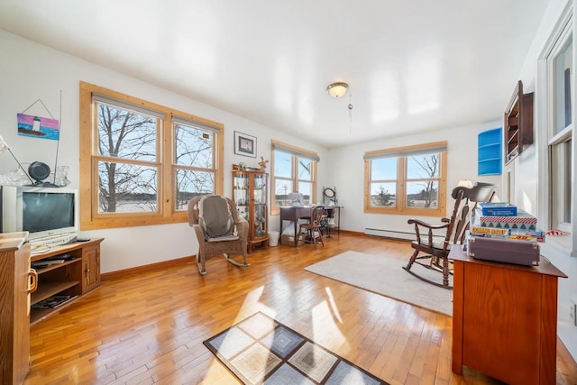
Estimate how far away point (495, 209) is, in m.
1.185
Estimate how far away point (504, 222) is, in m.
1.150
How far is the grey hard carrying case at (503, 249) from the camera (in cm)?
109.8
